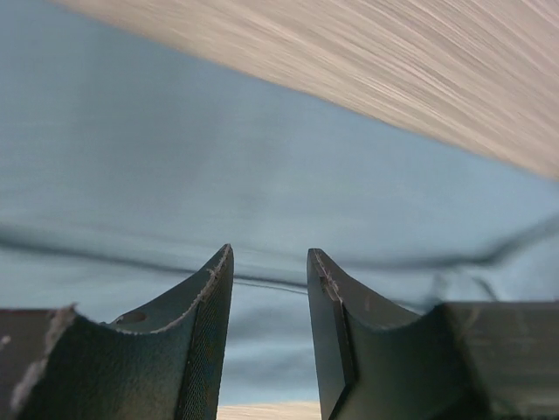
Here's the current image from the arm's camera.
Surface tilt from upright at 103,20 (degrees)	90 degrees
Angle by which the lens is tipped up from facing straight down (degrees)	22 degrees
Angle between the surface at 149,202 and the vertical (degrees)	90 degrees
